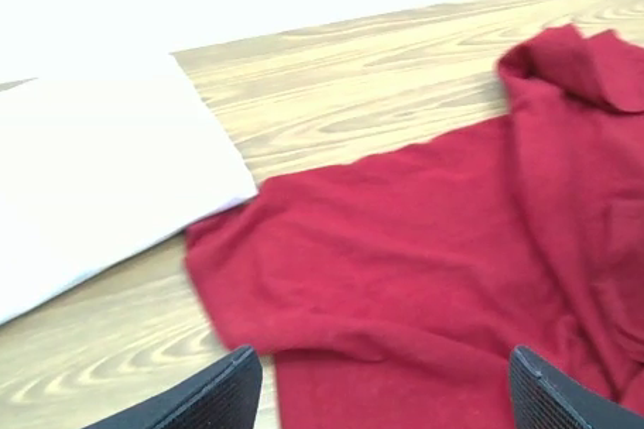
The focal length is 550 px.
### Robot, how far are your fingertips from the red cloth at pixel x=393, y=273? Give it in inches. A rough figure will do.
~11 in

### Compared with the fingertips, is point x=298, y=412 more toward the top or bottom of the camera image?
bottom

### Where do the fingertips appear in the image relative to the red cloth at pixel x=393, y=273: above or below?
below

